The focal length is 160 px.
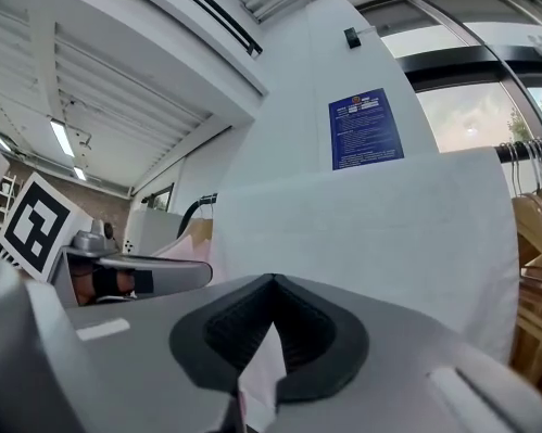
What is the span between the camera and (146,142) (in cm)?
194.8

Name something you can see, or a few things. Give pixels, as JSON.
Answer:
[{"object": "cloth", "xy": [370, 236]}]

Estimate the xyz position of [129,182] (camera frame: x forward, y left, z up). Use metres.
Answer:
(3.806, 4.002, 0.832)

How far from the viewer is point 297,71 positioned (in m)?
0.969

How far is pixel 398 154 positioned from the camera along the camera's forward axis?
503 mm

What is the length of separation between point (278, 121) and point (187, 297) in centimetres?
112.4

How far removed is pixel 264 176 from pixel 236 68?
90.4cm

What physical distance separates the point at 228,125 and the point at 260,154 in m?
0.615

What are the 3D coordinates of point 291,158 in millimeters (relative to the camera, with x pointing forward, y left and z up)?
(842, -110, 309)

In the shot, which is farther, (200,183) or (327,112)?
(200,183)

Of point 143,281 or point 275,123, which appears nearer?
point 143,281

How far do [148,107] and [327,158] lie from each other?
1.888 meters

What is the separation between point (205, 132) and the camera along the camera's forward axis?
1544 mm

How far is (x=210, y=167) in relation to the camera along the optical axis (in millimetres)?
1435

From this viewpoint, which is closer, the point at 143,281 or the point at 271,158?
the point at 143,281

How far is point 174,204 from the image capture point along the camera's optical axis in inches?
72.80

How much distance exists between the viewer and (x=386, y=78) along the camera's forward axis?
541mm

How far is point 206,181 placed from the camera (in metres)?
1.417
